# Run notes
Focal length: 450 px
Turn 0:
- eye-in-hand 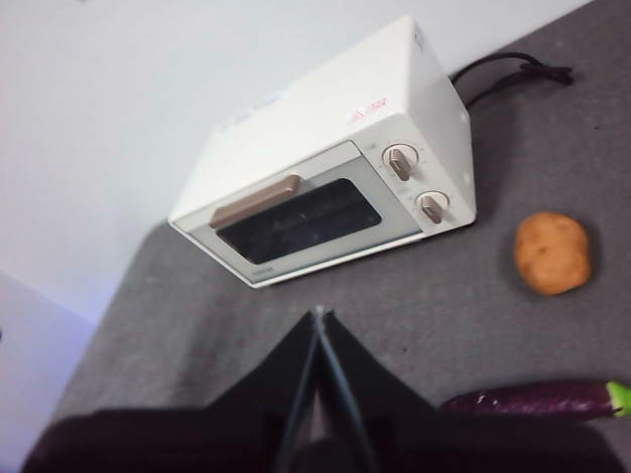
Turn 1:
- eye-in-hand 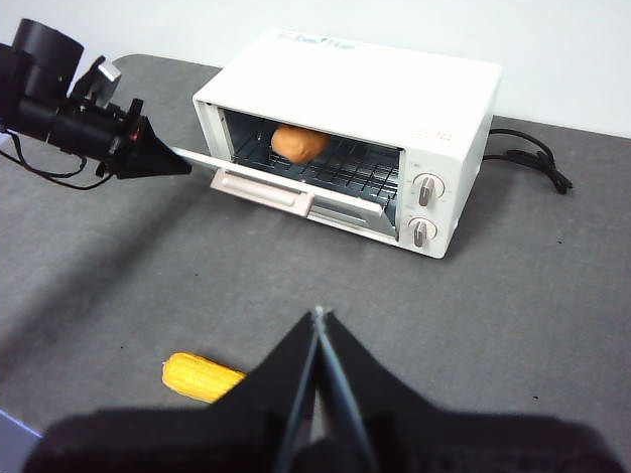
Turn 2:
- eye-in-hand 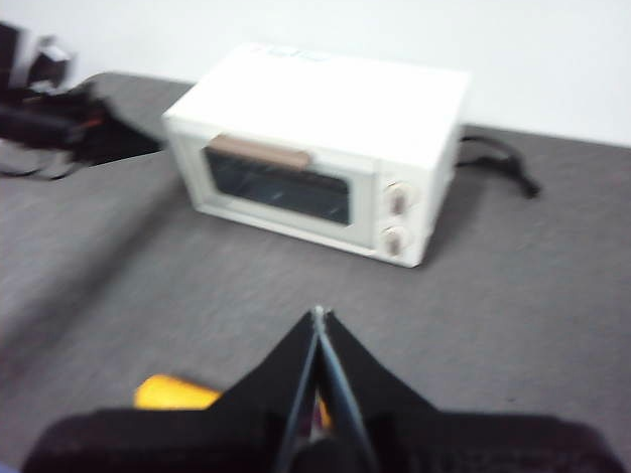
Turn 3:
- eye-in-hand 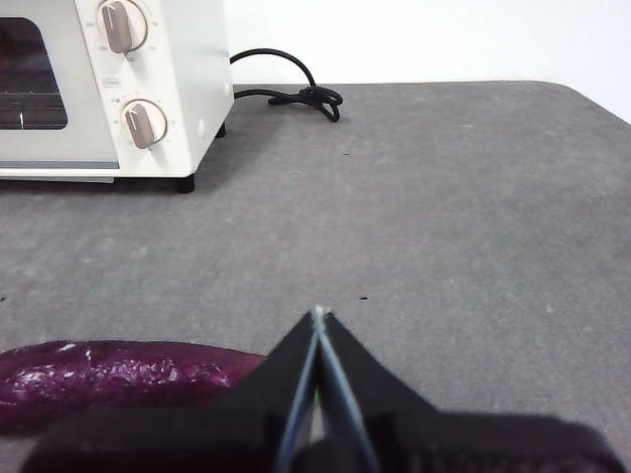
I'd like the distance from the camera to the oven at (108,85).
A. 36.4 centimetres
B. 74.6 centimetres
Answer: A
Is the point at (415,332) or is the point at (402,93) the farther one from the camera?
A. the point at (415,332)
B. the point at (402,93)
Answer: B
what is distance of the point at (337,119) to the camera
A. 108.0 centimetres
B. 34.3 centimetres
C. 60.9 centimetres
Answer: C
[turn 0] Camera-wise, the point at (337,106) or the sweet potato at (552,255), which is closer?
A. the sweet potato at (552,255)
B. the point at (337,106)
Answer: A
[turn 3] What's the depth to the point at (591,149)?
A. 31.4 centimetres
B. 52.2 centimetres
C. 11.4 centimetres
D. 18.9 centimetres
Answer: B
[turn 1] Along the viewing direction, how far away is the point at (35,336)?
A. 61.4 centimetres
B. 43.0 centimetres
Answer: A
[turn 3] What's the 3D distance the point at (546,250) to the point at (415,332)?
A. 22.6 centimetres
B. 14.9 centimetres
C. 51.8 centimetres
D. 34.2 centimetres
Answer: B
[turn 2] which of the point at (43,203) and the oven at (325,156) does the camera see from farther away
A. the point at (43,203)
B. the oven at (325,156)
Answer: A
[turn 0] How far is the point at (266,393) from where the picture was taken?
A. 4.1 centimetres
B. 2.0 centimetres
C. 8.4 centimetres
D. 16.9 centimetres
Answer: C
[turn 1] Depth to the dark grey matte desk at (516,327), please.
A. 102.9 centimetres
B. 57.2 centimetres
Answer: B
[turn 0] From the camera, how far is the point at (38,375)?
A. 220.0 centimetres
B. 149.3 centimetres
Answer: B
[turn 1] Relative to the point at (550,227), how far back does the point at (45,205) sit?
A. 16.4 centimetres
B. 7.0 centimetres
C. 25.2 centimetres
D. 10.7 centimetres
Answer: D
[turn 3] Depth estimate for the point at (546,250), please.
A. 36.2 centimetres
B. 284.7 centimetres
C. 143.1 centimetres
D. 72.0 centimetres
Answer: A
